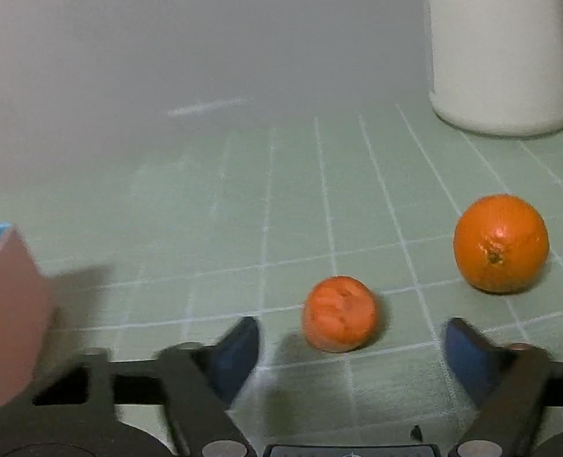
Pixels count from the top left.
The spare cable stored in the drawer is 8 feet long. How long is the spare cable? 8 feet
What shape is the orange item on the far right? It is round, like a ball.
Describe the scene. Two orange, rounded items sit on a pale green surface marked with a grid of light lines. A white container stands at the upper right, and part of a pinkish object shows at the left edge. Dark gripper parts are visible along the bottom.
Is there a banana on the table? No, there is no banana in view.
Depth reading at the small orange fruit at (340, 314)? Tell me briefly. It's roughly 16.5 centimetres from the lens.
